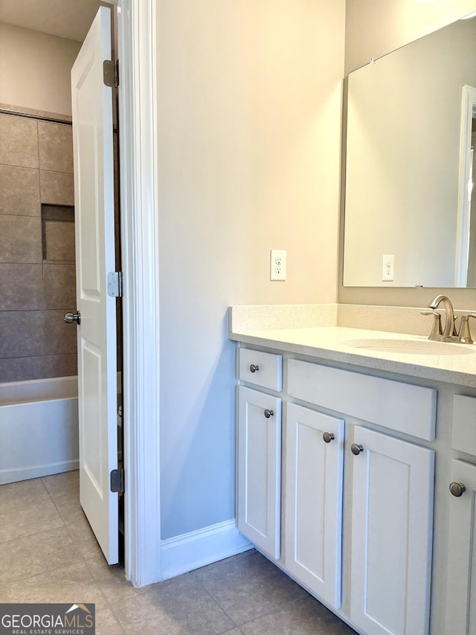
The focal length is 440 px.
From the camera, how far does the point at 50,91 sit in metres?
2.89

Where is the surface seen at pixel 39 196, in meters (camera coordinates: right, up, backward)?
(-1.30, 0.79, -2.92)

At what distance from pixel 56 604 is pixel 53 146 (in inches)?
103

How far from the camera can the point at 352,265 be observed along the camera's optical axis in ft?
6.19

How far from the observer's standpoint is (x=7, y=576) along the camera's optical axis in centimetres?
157

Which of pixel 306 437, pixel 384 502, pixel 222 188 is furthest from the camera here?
pixel 222 188

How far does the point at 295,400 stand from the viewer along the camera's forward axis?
1388mm

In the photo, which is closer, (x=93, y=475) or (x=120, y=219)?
(x=120, y=219)

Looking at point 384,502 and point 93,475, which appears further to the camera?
point 93,475

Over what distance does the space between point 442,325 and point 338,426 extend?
0.57m

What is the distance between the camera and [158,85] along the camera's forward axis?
146 centimetres

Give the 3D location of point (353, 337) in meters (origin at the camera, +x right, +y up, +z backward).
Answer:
(0.40, -0.07, -1.54)

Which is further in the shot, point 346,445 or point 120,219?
point 120,219

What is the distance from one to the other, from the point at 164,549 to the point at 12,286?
2.06m

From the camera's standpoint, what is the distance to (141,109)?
1.41m

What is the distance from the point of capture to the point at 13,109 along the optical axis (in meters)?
2.78

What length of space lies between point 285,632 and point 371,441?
0.68 meters

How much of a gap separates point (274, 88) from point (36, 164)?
6.15 feet

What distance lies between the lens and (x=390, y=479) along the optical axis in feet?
3.52

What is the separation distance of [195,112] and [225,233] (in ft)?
1.39

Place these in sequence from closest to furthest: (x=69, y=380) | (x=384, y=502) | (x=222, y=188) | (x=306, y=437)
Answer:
(x=384, y=502) → (x=306, y=437) → (x=222, y=188) → (x=69, y=380)

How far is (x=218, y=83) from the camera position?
158 cm

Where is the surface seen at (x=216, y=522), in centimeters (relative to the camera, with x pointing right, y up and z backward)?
(-8, -78, -169)
